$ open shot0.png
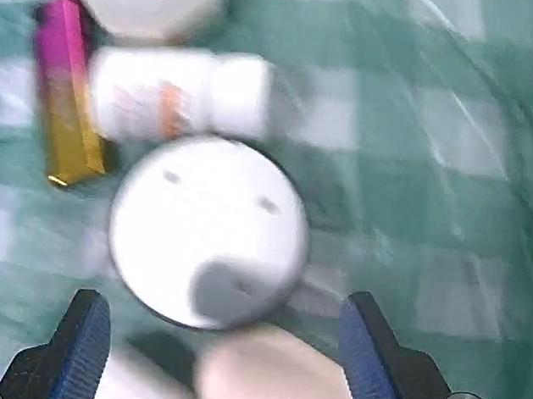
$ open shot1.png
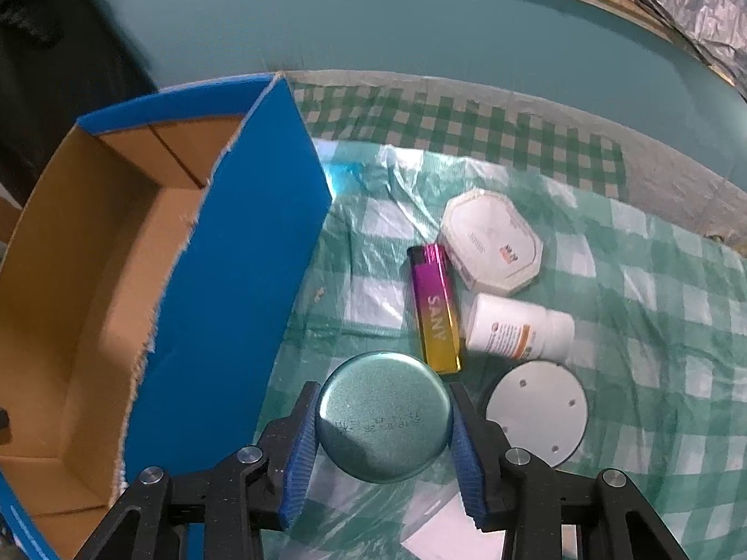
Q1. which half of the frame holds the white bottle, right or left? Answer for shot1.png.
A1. right

